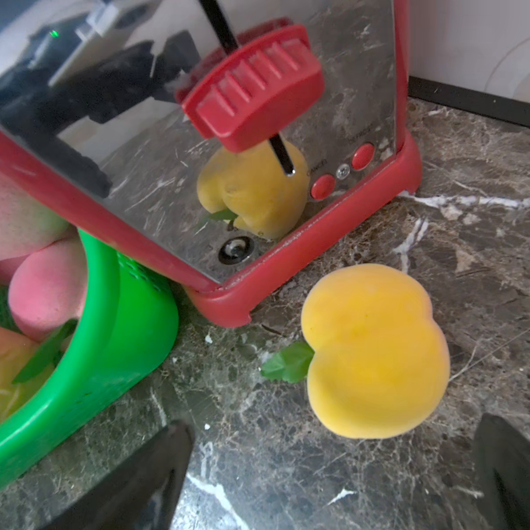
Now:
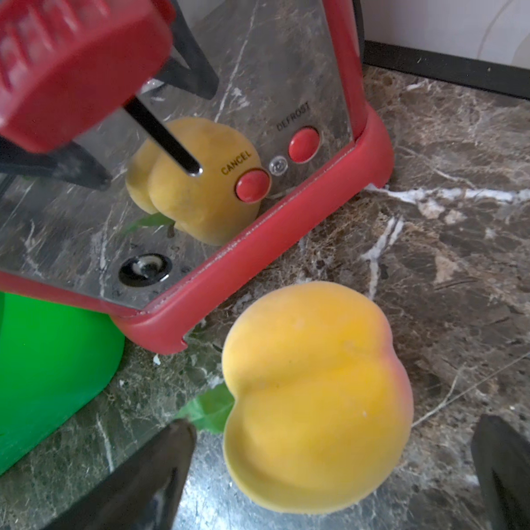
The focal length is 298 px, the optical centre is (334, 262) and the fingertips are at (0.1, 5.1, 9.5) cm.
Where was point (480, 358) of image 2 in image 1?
[494, 331]
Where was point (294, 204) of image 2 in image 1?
[347, 203]
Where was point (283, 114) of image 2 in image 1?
[355, 132]
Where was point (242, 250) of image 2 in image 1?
[304, 239]
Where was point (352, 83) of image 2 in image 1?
[401, 110]
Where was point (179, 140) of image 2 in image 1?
[285, 147]
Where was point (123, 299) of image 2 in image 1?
[214, 274]
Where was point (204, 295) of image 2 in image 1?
[271, 275]
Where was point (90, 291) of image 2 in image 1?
[194, 264]
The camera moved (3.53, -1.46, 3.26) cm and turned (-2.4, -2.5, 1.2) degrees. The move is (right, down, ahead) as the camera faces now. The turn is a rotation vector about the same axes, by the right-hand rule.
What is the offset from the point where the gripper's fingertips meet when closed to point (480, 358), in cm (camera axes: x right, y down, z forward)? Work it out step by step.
In image 1: (494, 331)
Lens distortion: small
Corrected for the turn = (494, 331) rotated by (2.4, 2.5, -1.2) degrees = (511, 316)
Shift in y = 316 - 358 = -42 px
Pixels from centre = 316 - 262 = 54 px
Depth = (focal length * move down - pixels from centre * move ahead) / shift = (298 * (-1.46) - 54 * 3.26) / (-42) = (-435.08 - 176.04) / (-42) = -611.12 / (-42) = 14.6 cm
Right of the camera: about 7.1 cm
Down from the camera: about 4.3 cm
Offset = (right, down, depth) - fingertips = (7.1, 4.3, 14.6) - (0.1, 5.1, 9.5) = (7.0, -0.8, 5.1) cm
Is that point where the fingertips would close? no
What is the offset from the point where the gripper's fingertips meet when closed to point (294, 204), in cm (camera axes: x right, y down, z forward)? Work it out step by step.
In image 1: (347, 203)
Lens distortion: small
Corrected for the turn = (347, 203) rotated by (2.4, 2.5, -1.2) degrees = (359, 189)
Shift in x = 359 - 294 = 65 px
Pixels from centre = 359 - 334 = 25 px
Depth = (focal length * move right - pixels from centre * move ahead) / shift = (298 * 3.53 - 25 * 3.26) / 65 = (1051.94 - 81.5) / 65 = 970.44 / 65 = 14.9 cm
Right of the camera: about -2.0 cm
Down from the camera: about -2.7 cm
Offset = (right, down, depth) - fingertips = (-2.0, -2.7, 14.9) - (0.1, 5.1, 9.5) = (-2.1, -7.8, 5.4) cm
Is that point where the fingertips would close? no
